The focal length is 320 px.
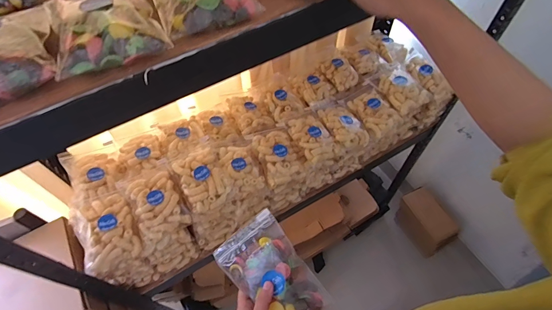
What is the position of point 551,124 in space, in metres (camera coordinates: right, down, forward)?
(0.258, -0.028, 0.299)

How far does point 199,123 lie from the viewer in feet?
2.251

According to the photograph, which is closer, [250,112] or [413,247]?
[250,112]

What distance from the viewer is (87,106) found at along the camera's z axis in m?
0.817

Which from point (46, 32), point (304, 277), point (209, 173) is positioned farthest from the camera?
point (209, 173)

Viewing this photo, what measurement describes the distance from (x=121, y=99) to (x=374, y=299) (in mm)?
1190

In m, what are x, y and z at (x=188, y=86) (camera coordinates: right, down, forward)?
(-0.251, -0.198, 0.916)

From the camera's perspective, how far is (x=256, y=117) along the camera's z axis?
0.714 meters

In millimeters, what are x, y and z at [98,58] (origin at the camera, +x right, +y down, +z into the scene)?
(-144, -78, 259)

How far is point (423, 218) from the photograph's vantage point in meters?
1.236

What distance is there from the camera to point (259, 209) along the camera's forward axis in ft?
2.262

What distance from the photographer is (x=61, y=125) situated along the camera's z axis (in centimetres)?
78.1

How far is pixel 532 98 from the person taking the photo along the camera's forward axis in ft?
0.989

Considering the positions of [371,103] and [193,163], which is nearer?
[193,163]

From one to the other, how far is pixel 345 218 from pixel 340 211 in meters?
0.034

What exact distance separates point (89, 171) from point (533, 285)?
64.7cm

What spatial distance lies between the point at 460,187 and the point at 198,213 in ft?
3.412

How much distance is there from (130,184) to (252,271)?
309 mm

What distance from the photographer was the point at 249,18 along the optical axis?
0.303 metres

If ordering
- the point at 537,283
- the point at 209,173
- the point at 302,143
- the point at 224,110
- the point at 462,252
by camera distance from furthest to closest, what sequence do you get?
the point at 462,252, the point at 224,110, the point at 302,143, the point at 209,173, the point at 537,283

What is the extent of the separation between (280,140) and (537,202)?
459 millimetres

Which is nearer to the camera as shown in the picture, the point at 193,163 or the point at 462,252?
the point at 193,163

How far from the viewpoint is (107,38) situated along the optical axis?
0.865ft
